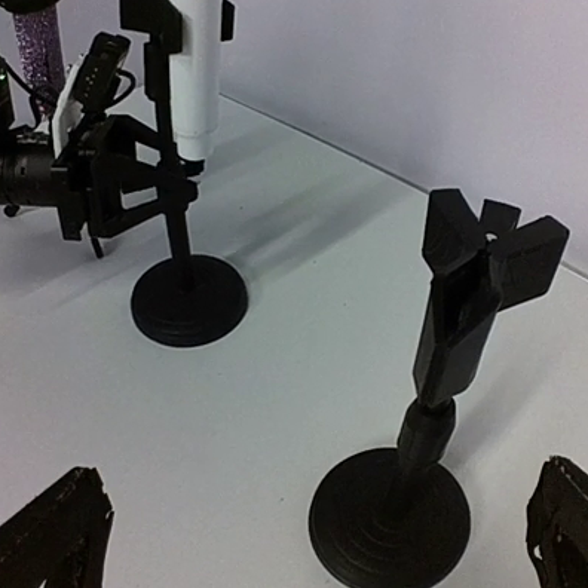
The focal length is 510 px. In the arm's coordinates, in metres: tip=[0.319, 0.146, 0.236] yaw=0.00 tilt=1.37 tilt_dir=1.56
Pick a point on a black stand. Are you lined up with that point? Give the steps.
Black stand: at (388, 521)
Going straight down, the gripper lands: below the picture
Gap right in the picture ≈ 0.056 m
Gap up in the picture ≈ 0.081 m
Picture right, in the arm's axes = (cos(yaw), sin(yaw)) = (cos(0.00), sin(0.00)) = (1.000, 0.000)
Picture up, in the arm's axes = (-sin(yaw), cos(yaw)) = (0.000, 1.000)
Move = gap right * picture right + gap up * picture up = 0.056 * (1.000, 0.000) + 0.081 * (0.000, 1.000) = (0.056, 0.081) m
New position = tip + move = (0.319, 0.146) + (0.056, 0.081) = (0.375, 0.227) m
Distance to move = sqrt(0.056^2 + 0.081^2) = 0.098 m
Lined up (within 0.02 m)? 0.098 >= 0.02, so no
